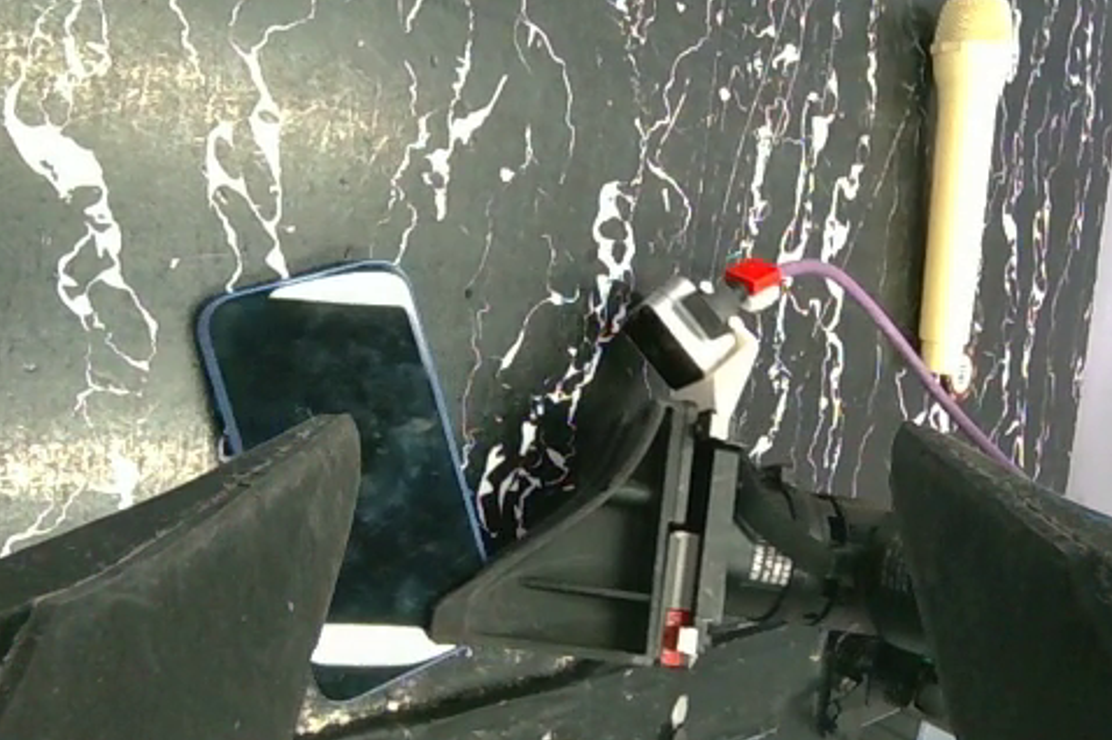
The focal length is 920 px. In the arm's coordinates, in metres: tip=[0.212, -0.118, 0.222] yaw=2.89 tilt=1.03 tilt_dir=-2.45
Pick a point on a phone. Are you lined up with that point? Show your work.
Phone: at (329, 340)
Spot straight below the gripper: (195, 340)
Error right in the picture ≈ 0.044 m
Error up in the picture ≈ -0.003 m
Picture right, in the arm's axes = (cos(yaw), sin(yaw)) = (cos(2.89), sin(2.89)) = (-0.969, 0.249)
Picture up, in the arm's axes = (-sin(yaw), cos(yaw)) = (-0.249, -0.969)
Move = error right × picture right + error up × picture up = 0.044 × (-0.969, 0.249) + (-0.003) × (-0.249, -0.969) = (-0.042, 0.014) m
New position = tip + move = (0.212, -0.118) + (-0.042, 0.014) = (0.170, -0.104) m
Distance to move = √((-0.042)² + 0.014²) = 0.044 m
Lined up (within 0.02 m)? 0.044 ≥ 0.02, so no
